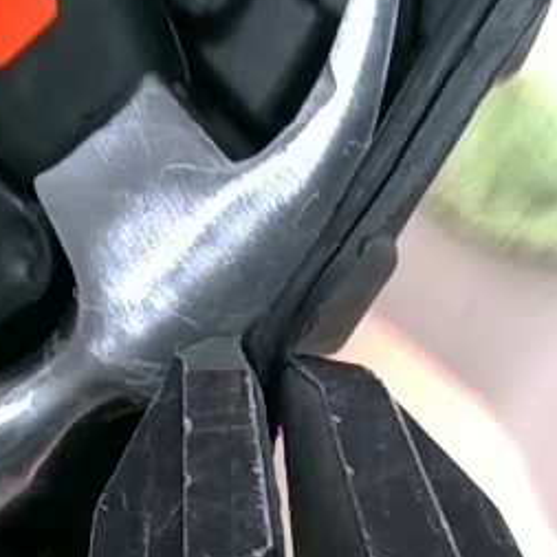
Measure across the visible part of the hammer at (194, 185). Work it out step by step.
Physical span ≈ 3.5 cm
Endpoints: (120, 111), (289, 280)
Apparent span = sqrt((289 - 120)^2 + (280 - 111)^2) = 239 px
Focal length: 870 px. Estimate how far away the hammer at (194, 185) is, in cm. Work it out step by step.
Depth = focal length * physical span / apparent span = 870 * 3.5 / 239 = 12.7 cm
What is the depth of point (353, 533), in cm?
7.3
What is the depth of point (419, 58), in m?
0.112
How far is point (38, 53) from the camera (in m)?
0.128
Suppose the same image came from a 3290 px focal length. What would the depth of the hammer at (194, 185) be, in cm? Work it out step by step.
Depth = focal length * physical span / apparent span = 3290 * 3.5 / 239 = 48.2 cm
